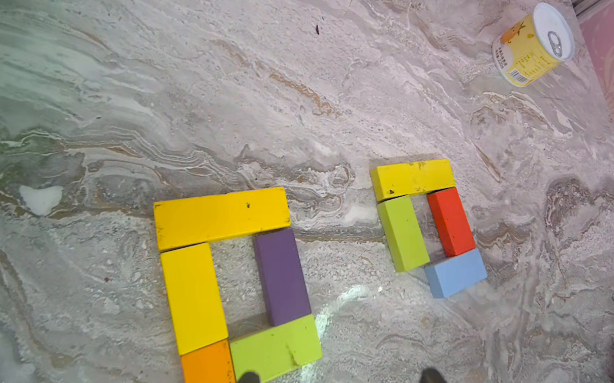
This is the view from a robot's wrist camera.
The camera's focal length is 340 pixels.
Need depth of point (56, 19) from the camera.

25.9 cm

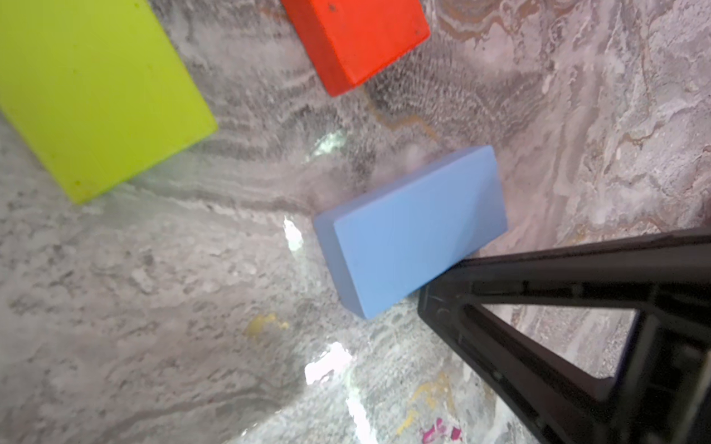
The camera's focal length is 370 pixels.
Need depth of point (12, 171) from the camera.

7.8 cm

